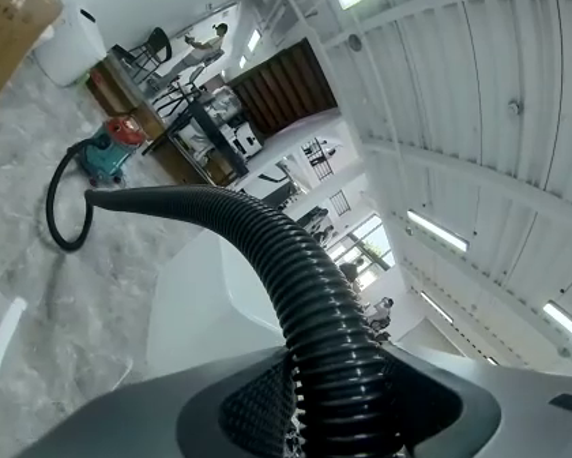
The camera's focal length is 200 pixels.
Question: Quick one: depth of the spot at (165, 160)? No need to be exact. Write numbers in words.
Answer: two hundred sixty-four centimetres

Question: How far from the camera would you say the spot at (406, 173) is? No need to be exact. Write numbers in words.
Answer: two hundred ninety-seven centimetres

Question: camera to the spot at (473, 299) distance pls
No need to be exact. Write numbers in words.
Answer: two hundred eighty-seven centimetres

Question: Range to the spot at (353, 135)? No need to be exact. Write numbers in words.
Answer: three hundred thirty-two centimetres

